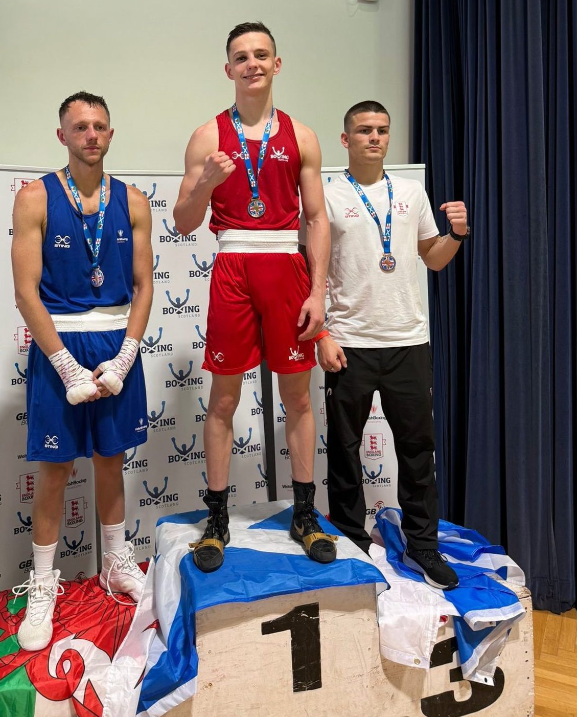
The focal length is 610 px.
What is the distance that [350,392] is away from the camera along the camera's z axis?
214 cm

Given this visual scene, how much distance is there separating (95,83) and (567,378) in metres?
2.64

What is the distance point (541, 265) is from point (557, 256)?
8cm

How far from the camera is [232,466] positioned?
2974 mm

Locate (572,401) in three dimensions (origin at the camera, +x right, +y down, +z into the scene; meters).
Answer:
(1.29, 0.20, 2.76)

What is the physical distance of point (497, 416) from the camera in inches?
117

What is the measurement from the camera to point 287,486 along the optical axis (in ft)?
9.90

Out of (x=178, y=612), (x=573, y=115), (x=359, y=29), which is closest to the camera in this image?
(x=178, y=612)

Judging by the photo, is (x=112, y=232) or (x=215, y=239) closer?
(x=112, y=232)

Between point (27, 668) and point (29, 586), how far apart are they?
0.92 feet

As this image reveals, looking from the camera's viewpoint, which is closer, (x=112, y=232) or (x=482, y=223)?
(x=112, y=232)

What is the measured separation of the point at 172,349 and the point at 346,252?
42.4 inches

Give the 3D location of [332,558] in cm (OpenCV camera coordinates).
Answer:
(14, 63, 191)

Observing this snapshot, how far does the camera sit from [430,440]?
217 cm

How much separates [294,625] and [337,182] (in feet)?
4.96

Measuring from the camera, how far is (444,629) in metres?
1.95

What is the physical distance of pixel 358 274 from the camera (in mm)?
2153

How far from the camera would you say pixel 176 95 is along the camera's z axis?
3.10 metres

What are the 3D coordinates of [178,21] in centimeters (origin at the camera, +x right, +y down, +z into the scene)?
(-56, -171, 308)

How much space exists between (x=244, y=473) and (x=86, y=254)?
1397 millimetres

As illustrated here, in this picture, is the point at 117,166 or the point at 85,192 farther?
the point at 117,166

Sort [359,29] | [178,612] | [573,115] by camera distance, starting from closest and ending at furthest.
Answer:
[178,612], [573,115], [359,29]

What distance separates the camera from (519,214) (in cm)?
283
